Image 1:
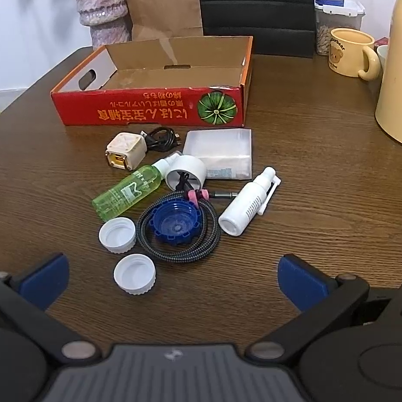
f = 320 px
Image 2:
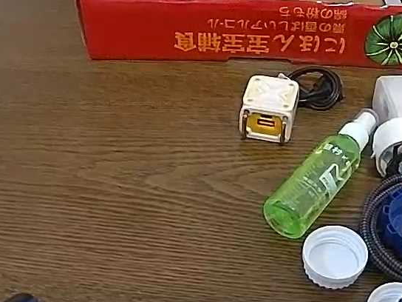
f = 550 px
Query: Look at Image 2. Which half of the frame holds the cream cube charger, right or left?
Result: right
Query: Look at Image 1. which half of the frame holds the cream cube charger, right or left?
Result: left
